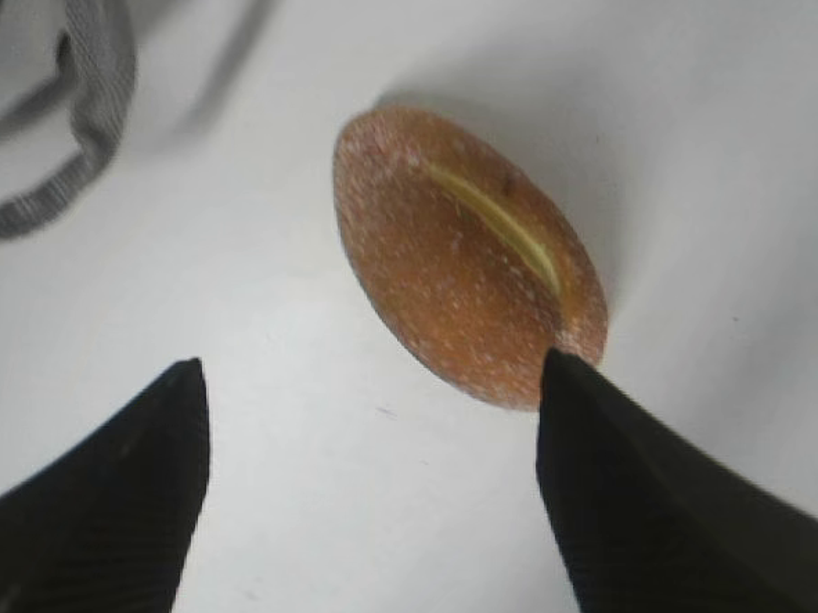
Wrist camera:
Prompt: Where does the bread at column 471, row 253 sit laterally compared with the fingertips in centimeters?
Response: The sideways correction needed to align the end effector with the bread at column 471, row 253 is 3.0 centimeters to the right.

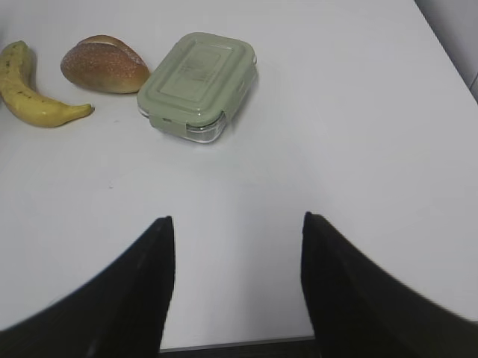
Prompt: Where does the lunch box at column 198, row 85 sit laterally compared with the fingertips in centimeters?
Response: The sideways correction needed to align the end effector with the lunch box is 3.8 centimeters to the left.

